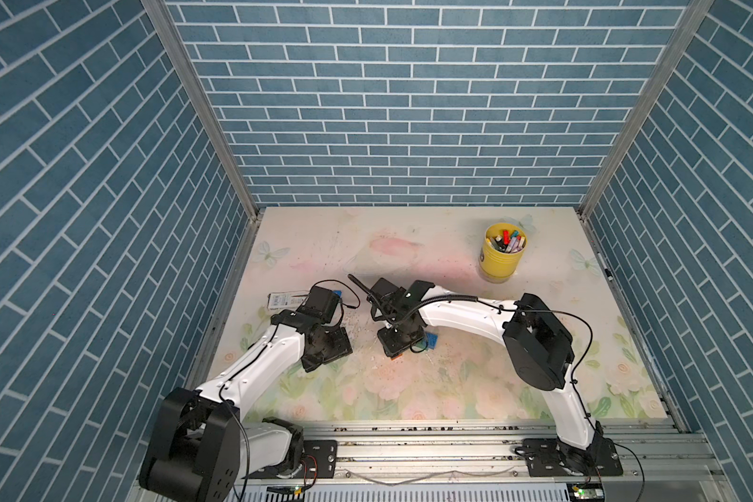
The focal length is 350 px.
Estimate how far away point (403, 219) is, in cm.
121.3
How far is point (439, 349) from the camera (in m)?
0.916
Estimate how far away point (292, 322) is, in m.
0.612
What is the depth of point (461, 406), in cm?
82.8
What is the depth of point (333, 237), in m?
1.158
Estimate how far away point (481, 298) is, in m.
0.605
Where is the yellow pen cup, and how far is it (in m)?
(504, 244), 1.000 m
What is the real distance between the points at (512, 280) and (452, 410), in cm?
41.7
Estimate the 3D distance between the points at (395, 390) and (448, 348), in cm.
17.4
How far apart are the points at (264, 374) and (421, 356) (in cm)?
47.9
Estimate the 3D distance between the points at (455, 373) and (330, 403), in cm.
31.1
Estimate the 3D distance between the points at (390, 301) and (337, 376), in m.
0.293
